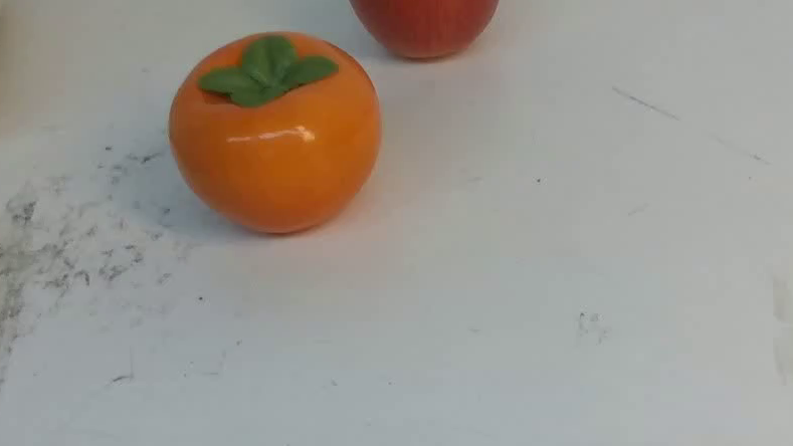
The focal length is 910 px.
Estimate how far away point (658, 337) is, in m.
0.31
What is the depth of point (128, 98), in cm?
46.4
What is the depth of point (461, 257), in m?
0.35
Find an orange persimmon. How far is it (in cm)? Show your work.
Location: (274, 113)
Edges: (191, 72), (362, 185)
Apparent size = √((362 − 191)² + (185 − 72)²) = 205 px
Actual size ≈ 7.9 cm
Depth = focal length × actual size ÷ apparent size = 910 × 7.9 ÷ 205 = 35.1 cm
